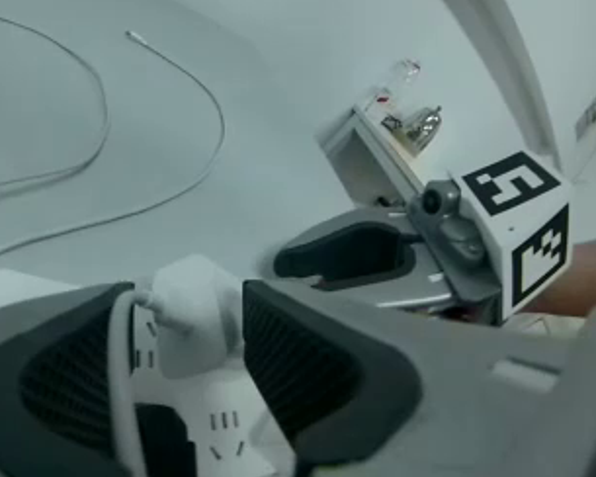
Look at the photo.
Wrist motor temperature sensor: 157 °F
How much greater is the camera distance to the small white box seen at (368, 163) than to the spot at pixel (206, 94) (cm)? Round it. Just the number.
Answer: 108
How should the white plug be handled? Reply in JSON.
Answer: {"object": "white plug", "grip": "hold the plug body, not the cable", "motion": "move straight in or out of the socket", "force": "gentle but firm"}
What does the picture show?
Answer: A gripper's dark-padded jaws are around a white plug above a power strip, with a white cable, a second gripper with black-and-white markers and a few small items on a pale surface.
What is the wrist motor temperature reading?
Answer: 157 °F
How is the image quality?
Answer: Dim, hazy and slightly blurry
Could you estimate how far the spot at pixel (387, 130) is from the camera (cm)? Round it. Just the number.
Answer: 137
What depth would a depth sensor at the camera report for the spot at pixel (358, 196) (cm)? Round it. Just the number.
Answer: 165
